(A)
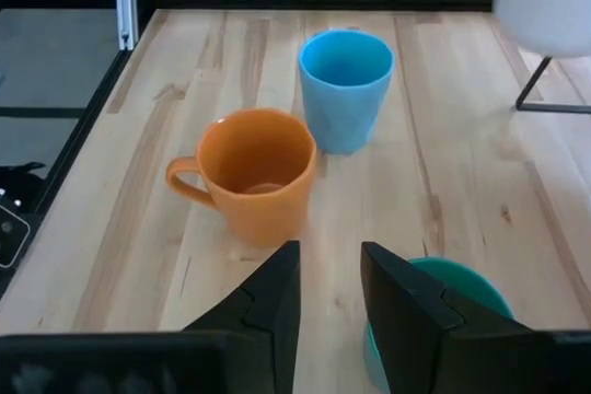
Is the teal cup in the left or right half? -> right
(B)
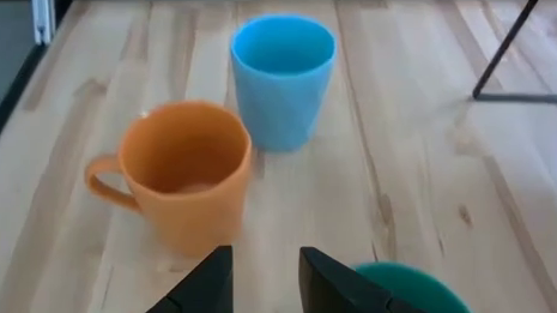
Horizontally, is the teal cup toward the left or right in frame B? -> right
